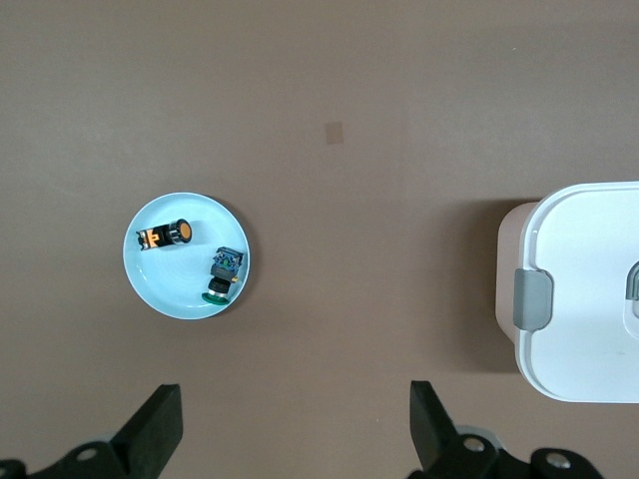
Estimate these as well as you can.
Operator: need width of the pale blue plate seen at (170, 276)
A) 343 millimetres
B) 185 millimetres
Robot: B) 185 millimetres
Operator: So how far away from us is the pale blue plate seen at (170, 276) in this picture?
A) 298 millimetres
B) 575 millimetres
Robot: B) 575 millimetres
